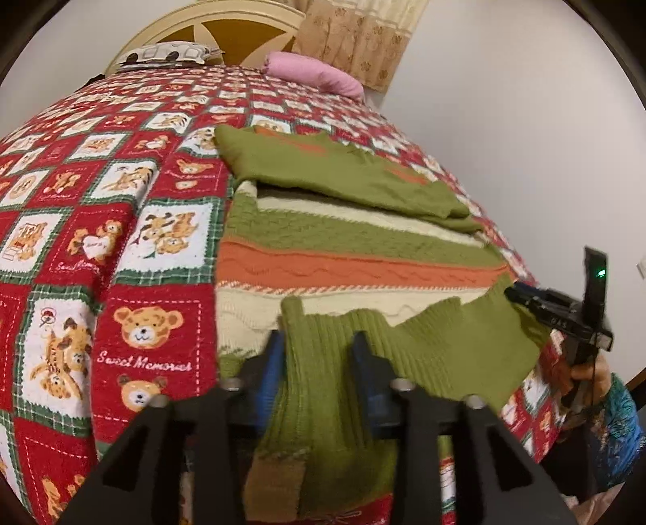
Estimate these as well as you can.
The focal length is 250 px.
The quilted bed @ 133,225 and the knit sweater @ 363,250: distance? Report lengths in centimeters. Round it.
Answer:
20
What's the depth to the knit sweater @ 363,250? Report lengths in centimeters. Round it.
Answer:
21
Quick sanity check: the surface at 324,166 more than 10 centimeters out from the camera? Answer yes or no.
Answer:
Yes
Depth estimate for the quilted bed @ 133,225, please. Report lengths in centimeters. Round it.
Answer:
17
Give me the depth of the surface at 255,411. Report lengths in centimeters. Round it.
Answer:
7
